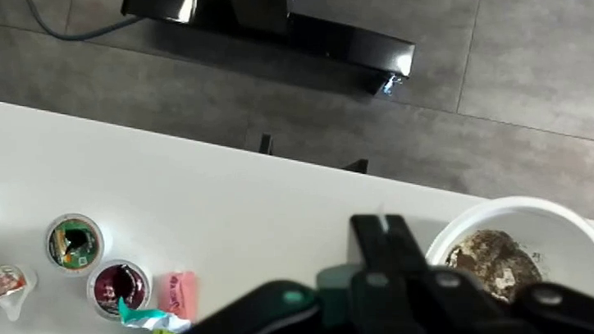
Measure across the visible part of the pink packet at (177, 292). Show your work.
True span ≈ 3.8 cm
Edge pixels: (177, 316), (178, 272)
Apparent span = √((178 − 177)² + (316 − 272)²) = 44 px
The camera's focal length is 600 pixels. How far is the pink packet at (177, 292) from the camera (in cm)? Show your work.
Depth = focal length × true span / apparent span = 600 × 3.8 / 44 = 51.8 cm
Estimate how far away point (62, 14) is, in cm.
139.8
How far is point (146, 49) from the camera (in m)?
1.395
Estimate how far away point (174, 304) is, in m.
0.512
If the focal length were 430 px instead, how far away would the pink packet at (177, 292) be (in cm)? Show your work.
Depth = focal length × true span / apparent span = 430 × 3.8 / 44 = 37.1 cm
